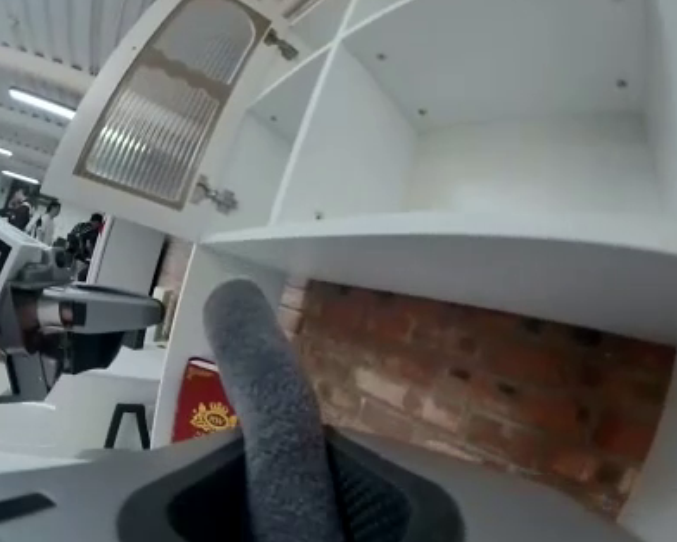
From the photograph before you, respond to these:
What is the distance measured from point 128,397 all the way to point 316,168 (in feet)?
3.49

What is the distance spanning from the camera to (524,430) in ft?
0.97

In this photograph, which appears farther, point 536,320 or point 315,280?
point 315,280

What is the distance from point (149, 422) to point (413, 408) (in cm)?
102.5

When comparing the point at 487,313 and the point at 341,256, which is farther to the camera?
the point at 487,313

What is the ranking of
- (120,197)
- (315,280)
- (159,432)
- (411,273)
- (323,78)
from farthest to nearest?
(315,280), (159,432), (120,197), (323,78), (411,273)

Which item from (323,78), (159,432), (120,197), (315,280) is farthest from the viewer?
(315,280)

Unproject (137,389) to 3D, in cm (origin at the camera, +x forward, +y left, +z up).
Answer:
(75.9, 76.4, -44.6)

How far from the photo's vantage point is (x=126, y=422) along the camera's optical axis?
0.71m

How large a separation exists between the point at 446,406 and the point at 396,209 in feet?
1.11

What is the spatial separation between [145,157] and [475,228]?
20.58 inches

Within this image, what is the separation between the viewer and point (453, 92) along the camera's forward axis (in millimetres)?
365

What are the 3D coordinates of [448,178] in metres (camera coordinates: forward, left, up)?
(0.430, -0.188, 0.159)

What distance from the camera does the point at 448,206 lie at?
1.376 feet

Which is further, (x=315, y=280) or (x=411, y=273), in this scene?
(x=315, y=280)

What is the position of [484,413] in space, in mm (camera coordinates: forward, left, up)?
(341, -227, -208)

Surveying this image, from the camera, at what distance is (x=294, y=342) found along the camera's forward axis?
65.4 cm

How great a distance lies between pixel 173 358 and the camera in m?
0.44

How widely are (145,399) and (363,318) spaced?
92.5cm

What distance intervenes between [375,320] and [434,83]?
42.8cm

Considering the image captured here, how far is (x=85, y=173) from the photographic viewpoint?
31.4 cm

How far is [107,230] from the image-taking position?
1631 mm

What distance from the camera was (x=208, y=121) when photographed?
459mm
